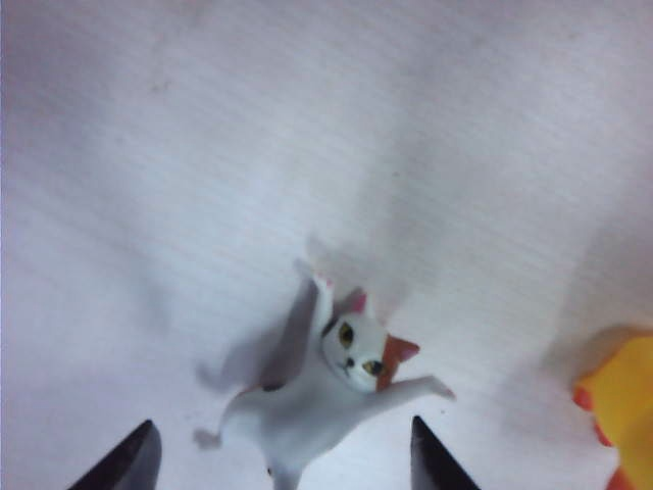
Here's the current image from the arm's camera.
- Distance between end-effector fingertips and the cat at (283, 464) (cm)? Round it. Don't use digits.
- three centimetres
